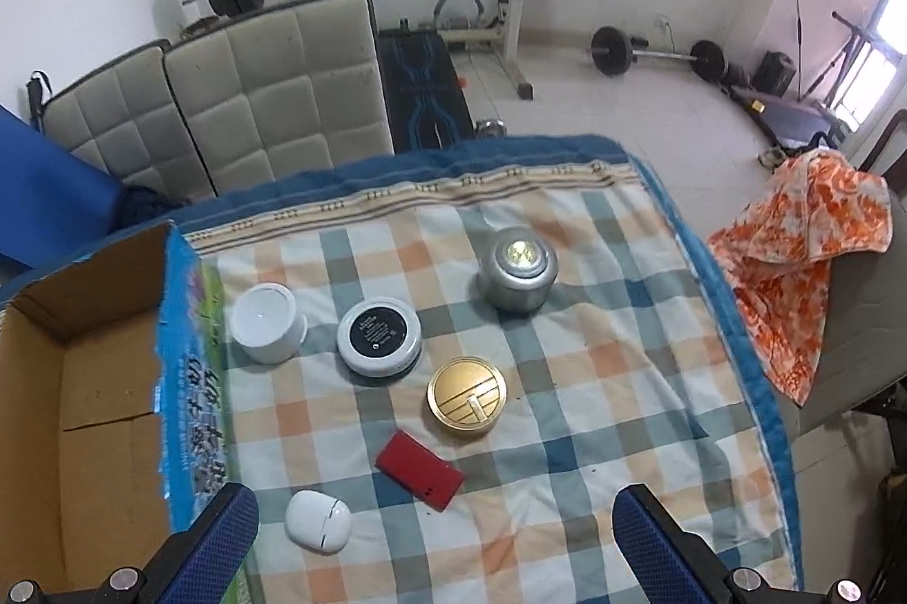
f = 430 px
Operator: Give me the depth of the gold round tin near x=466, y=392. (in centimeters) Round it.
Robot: around 34 cm
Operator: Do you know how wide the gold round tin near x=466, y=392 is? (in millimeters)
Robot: around 63 mm
